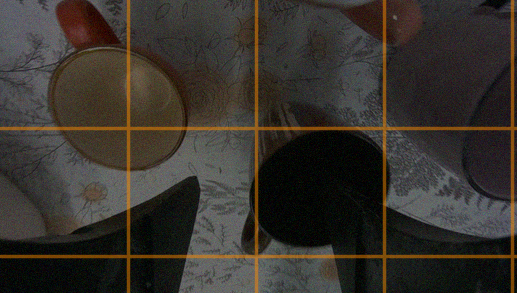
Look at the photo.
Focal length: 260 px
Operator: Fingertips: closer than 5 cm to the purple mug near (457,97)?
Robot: no
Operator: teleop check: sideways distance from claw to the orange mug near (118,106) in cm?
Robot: left 8.2 cm
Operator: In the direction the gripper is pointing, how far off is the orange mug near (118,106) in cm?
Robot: 3.5 cm
